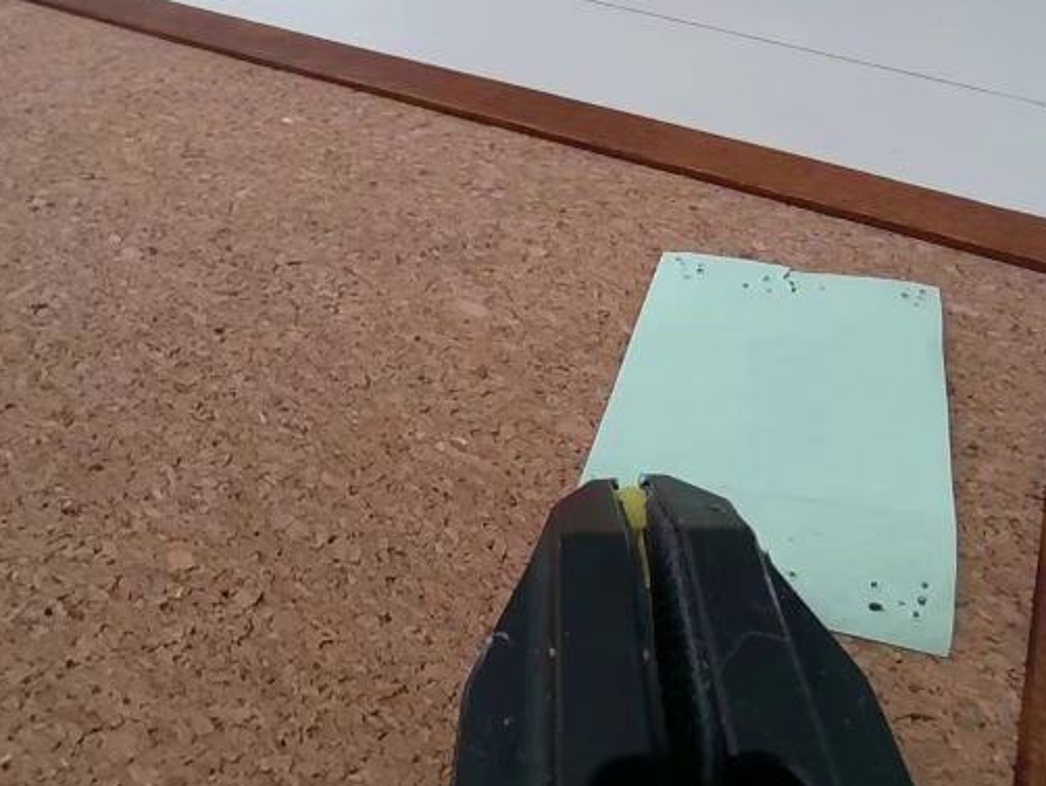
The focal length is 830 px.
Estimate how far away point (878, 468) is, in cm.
12.2
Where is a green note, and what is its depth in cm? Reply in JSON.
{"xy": [811, 451], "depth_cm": 12.4}
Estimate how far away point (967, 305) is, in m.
0.151
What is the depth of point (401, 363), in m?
0.135
